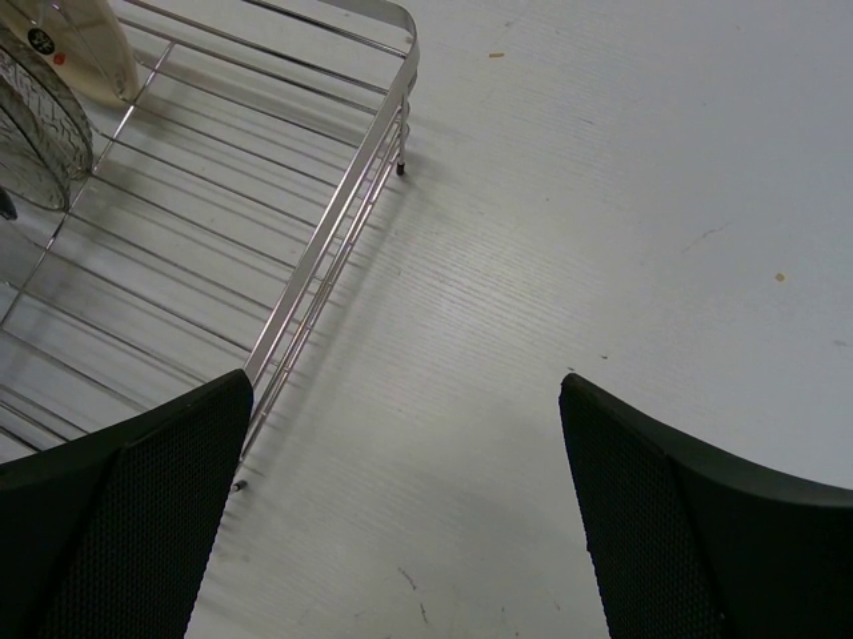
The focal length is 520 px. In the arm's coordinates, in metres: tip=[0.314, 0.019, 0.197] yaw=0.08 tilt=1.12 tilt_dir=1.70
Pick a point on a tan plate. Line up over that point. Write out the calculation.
Tan plate: at (77, 33)
Where the gripper would land: (446, 421)
Gap right in the picture: about -0.244 m
Gap up in the picture: about 0.250 m
Picture right, in the arm's axes = (cos(yaw), sin(yaw)) = (cos(0.08), sin(0.08)) = (0.997, 0.080)
Picture up, in the arm's axes = (-sin(yaw), cos(yaw)) = (-0.080, 0.997)
Move = gap right * picture right + gap up * picture up = -0.244 * (0.997, 0.080) + 0.250 * (-0.080, 0.997) = (-0.263, 0.230) m
New position = tip + move = (0.314, 0.019) + (-0.263, 0.230) = (0.051, 0.249) m
Distance to move = sqrt((-0.263)^2 + 0.230^2) = 0.349 m
Lined up before moving (within 0.02 m)? 0.349 >= 0.02, so no
